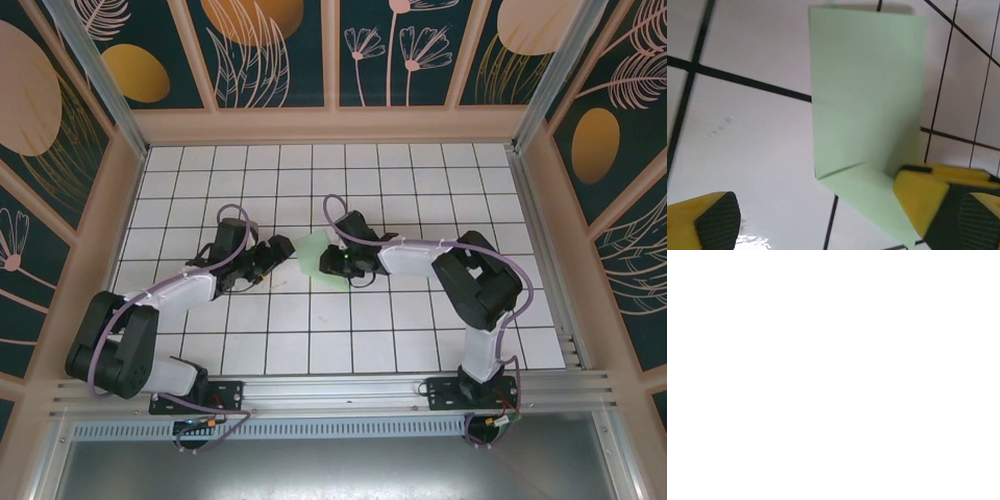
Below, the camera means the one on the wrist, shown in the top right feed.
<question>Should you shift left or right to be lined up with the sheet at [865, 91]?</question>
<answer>right</answer>
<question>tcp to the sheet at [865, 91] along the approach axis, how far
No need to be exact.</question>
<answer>10 centimeters</answer>
